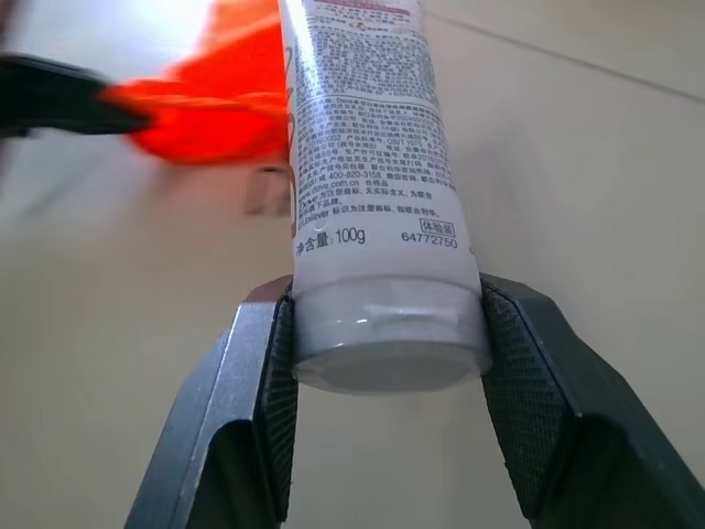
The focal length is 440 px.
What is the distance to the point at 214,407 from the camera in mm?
60

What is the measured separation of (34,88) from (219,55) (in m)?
0.10

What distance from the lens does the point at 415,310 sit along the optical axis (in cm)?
7.6

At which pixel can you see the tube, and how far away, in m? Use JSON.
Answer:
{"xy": [370, 166], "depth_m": 0.092}

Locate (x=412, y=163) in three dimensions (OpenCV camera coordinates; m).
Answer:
(0.014, -0.022, 0.096)

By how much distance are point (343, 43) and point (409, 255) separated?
2.72 inches

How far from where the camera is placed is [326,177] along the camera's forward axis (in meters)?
0.09

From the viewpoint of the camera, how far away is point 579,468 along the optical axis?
6.1cm

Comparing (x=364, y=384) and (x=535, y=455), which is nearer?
(x=535, y=455)

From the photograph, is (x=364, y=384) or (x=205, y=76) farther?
(x=205, y=76)

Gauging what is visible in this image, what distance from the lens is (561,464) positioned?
0.06m

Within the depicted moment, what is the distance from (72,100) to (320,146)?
0.669ft

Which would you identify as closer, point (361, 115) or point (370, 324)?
point (370, 324)

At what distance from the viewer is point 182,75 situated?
0.24 m

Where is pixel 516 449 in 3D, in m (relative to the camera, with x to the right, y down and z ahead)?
(0.029, 0.032, 0.074)

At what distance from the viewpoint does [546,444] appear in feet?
0.20

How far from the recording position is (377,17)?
0.13 meters

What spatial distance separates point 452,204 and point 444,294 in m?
0.03
